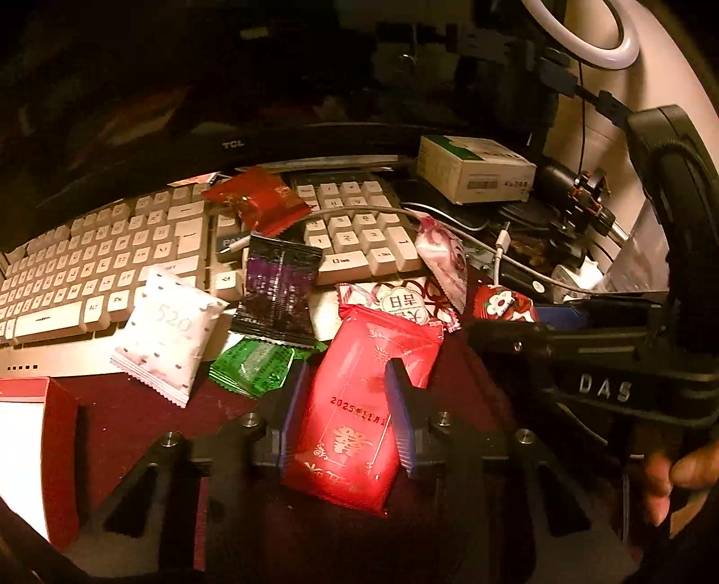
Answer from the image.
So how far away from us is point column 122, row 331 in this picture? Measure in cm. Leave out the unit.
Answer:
14.0
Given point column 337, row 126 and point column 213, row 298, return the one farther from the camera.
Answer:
point column 337, row 126
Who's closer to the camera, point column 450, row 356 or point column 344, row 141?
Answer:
point column 450, row 356
